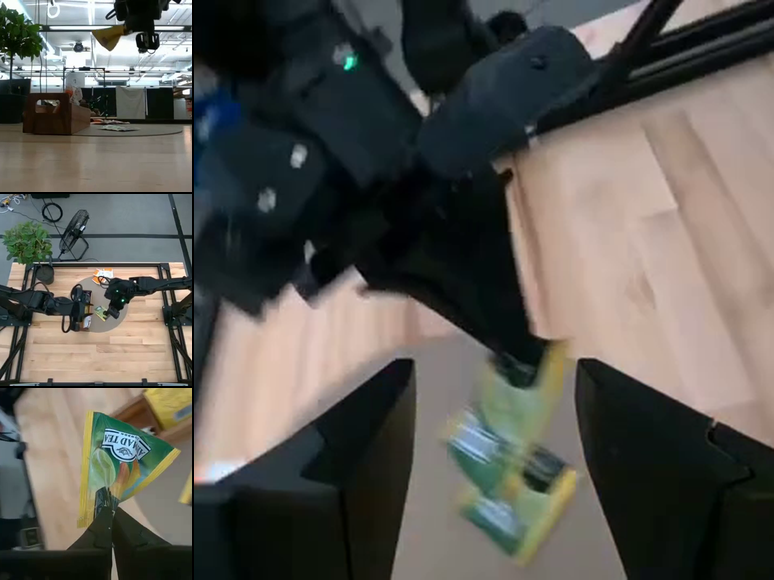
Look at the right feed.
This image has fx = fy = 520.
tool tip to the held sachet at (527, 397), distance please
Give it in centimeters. ~11 centimetres.
